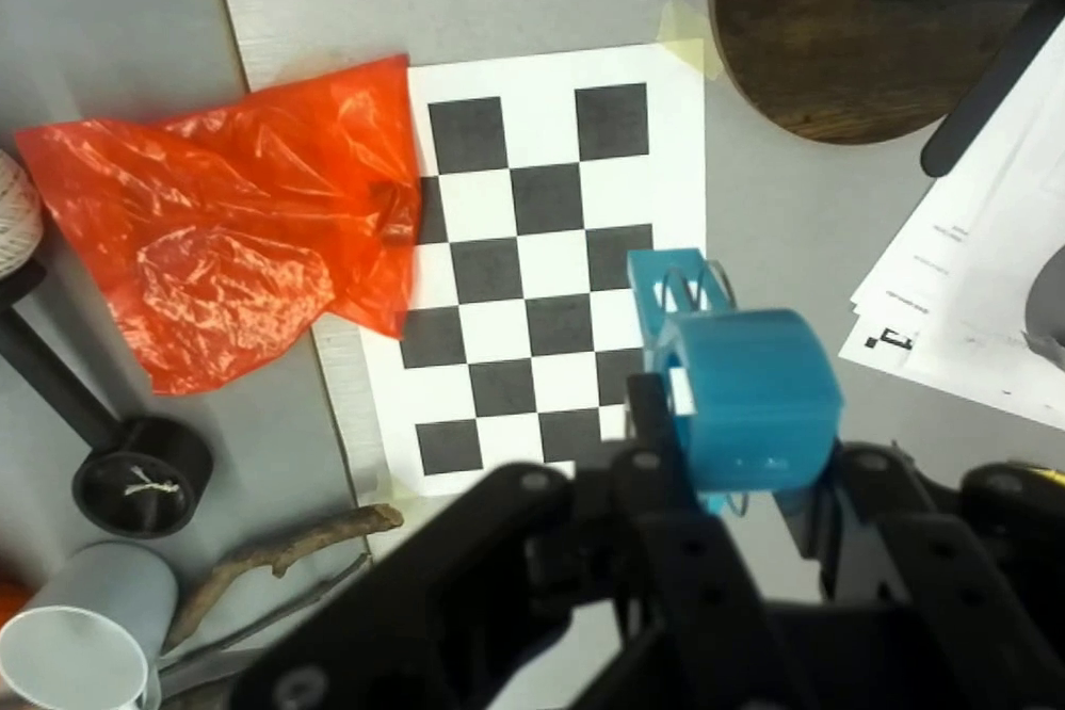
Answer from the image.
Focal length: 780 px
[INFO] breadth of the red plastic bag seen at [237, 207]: 18.1 cm
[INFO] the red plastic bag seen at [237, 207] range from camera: 42.0 cm
